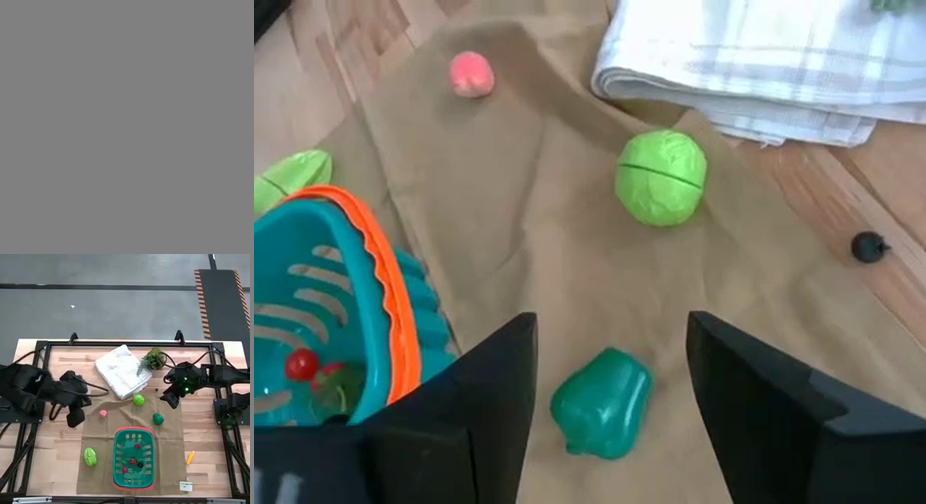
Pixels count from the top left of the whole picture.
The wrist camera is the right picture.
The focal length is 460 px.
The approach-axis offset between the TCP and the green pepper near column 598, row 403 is 8.9 cm.
